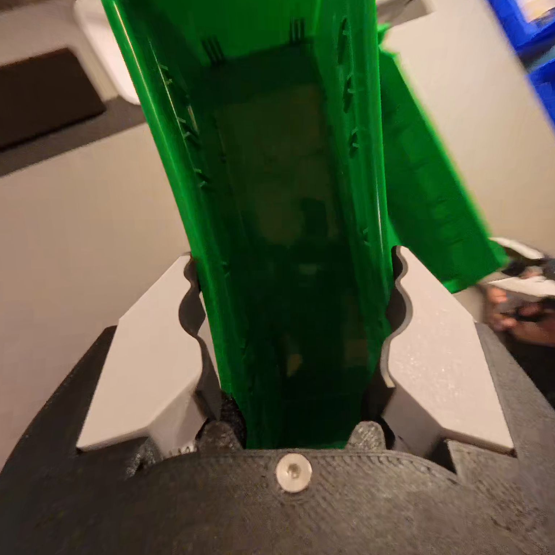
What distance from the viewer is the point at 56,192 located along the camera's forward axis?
0.376m

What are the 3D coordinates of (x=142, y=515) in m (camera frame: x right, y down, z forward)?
(-0.021, 0.037, 0.047)

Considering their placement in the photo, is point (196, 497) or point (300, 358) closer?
point (196, 497)

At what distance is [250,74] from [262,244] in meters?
0.114

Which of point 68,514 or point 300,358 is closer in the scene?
point 68,514

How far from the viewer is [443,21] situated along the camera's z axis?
19.98 inches

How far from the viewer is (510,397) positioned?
0.064 meters

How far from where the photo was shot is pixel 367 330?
0.618ft

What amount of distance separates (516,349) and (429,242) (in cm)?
27.4

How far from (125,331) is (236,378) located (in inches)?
3.19

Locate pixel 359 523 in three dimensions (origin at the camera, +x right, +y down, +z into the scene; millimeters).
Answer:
(13, 38, 44)

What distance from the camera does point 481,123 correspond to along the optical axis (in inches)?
19.68

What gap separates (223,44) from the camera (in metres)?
0.185

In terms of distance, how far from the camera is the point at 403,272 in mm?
106

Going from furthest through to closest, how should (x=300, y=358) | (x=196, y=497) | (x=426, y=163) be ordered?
(x=426, y=163) → (x=300, y=358) → (x=196, y=497)

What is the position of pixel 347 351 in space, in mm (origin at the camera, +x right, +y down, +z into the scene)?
(55, 58, 226)

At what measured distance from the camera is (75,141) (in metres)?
0.386

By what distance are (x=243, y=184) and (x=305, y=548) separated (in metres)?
0.200

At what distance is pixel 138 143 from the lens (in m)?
0.399

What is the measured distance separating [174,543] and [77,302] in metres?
0.395

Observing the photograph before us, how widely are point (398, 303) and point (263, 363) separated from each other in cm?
12.9

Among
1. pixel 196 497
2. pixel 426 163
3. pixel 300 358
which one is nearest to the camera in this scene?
pixel 196 497
